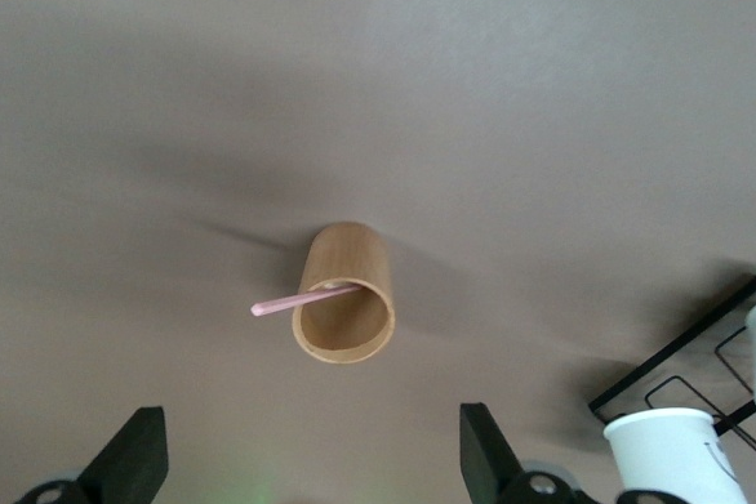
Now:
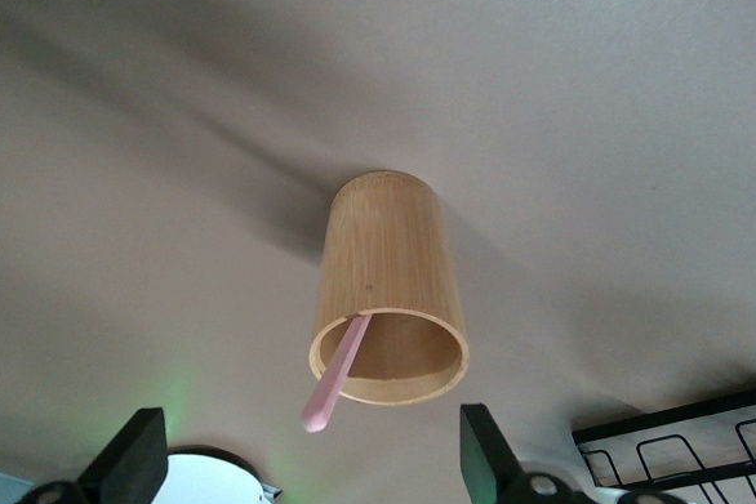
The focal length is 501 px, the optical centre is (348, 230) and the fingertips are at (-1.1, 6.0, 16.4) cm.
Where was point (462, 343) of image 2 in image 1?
[379, 293]
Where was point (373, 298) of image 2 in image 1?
[316, 280]
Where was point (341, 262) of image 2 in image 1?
[305, 276]
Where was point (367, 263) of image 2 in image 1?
[316, 268]
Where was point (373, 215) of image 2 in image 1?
[323, 246]
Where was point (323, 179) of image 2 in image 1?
[298, 243]
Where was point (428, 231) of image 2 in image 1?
[360, 244]
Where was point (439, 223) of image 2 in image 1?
[370, 239]
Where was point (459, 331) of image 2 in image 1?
[378, 287]
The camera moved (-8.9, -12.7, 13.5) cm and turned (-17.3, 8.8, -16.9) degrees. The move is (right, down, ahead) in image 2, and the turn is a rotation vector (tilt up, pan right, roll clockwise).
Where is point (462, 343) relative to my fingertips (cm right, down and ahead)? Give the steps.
Match in image 1: (379, 293)
Lens distortion: small
Corrected for the turn = (379, 293) rotated by (17.3, -8.8, 16.9) degrees = (305, 137)
Disparity in y = 137 - 343 = -206 px
Pixels from centre = 137 - 230 = -93 px
Depth = (focal length * move down - pixels from centre * move ahead) / disparity = (501 * (-12.7) - (-93) * 13.5) / (-206) = (-6362.7 - (-1255.5)) / (-206) = -5107.2 / (-206) = 24.8 cm
Right of the camera = (x - centre x) * depth / focal length = (462 - 348) * 24.8 / 501 = 5.6 cm
Down from the camera = (y - centre y) * depth / focal length = (343 - 230) * 24.8 / 501 = 5.6 cm
Offset = (right, down, depth) - fingertips = (5.6, 5.6, 24.8) - (-1.1, 6.0, 16.4) = (6.7, -0.4, 8.4) cm
Would the fingertips close on that exact spot? no
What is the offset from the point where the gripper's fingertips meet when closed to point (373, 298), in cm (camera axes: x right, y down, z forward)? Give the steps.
Match in image 1: (316, 280)
Lens distortion: small
Corrected for the turn = (316, 280) rotated by (17.3, -8.8, 16.9) degrees = (246, 105)
Disparity in y = 105 - 298 = -193 px
Pixels from centre = 105 - 230 = -125 px
Depth = (focal length * move down - pixels from centre * move ahead) / disparity = (501 * (-12.7) - (-125) * 13.5) / (-193) = (-6362.7 - (-1687.5)) / (-193) = -4675.2 / (-193) = 24.2 cm
Right of the camera = (x - centre x) * depth / focal length = (373 - 348) * 24.2 / 501 = 1.2 cm
Down from the camera = (y - centre y) * depth / focal length = (298 - 230) * 24.2 / 501 = 3.3 cm
Offset = (right, down, depth) - fingertips = (1.2, 3.3, 24.2) - (-1.1, 6.0, 16.4) = (2.3, -2.7, 7.8) cm
Would the fingertips close on that exact spot? no
